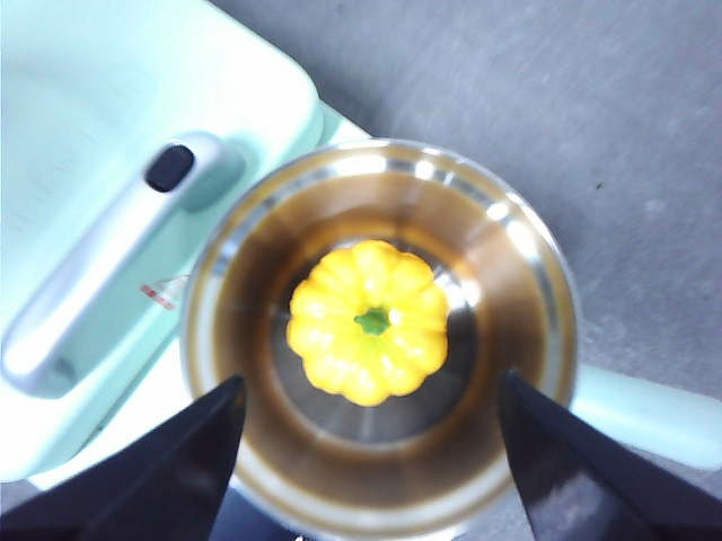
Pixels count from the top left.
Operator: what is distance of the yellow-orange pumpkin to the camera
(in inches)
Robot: 9.1
